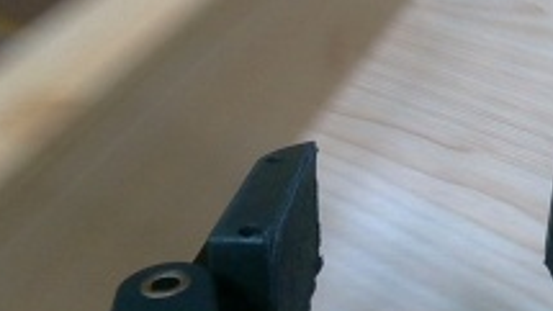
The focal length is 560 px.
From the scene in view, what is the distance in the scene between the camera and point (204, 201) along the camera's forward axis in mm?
183

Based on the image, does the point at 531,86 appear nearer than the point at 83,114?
No

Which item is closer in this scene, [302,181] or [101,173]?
[302,181]

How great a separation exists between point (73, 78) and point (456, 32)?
17.4 centimetres

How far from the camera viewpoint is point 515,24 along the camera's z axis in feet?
0.800

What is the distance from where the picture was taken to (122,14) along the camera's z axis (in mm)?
143

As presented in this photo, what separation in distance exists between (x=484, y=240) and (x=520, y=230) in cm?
1.4

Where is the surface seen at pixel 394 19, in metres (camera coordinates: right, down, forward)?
(0.055, -0.063, 0.255)

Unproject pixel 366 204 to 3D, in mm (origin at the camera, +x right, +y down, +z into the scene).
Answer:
(32, 18, 198)

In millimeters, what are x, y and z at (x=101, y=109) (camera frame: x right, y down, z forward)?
(-38, -10, 135)

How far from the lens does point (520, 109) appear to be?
0.699ft

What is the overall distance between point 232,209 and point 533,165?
15.4 cm

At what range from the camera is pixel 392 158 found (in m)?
0.208

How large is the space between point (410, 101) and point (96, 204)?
131 millimetres

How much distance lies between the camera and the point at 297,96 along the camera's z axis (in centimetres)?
20.7

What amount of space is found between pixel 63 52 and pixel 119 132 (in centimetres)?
2.1

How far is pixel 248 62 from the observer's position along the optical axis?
17.4 centimetres

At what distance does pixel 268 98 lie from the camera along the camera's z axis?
0.629 ft

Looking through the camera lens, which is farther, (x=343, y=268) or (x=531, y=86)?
(x=531, y=86)

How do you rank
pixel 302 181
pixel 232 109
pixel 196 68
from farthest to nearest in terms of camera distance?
pixel 232 109 > pixel 196 68 > pixel 302 181

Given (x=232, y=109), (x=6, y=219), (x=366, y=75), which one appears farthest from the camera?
(x=366, y=75)

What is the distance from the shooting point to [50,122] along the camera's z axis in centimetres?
12.7

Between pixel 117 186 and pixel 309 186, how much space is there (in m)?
0.068
